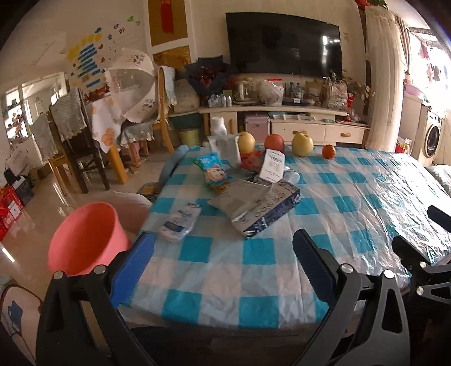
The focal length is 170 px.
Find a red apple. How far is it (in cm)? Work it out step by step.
Position in the image: (274, 142)
Edge pixels: (264, 139), (285, 145)
Span in the image = √((285 − 264)² + (145 − 139)²) = 22 px
Real span ≈ 7.1 cm
Depth = focal length × real span / span in the image = 170 × 7.1 / 22 = 54.9 cm
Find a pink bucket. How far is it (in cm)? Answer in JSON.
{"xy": [87, 239], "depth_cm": 33.3}
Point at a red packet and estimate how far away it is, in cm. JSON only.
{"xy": [250, 160], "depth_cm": 46.1}
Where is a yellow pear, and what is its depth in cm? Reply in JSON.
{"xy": [246, 142], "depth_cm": 54.1}
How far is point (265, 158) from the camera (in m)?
0.408
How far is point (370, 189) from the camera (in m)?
0.363
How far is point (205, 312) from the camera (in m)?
0.194
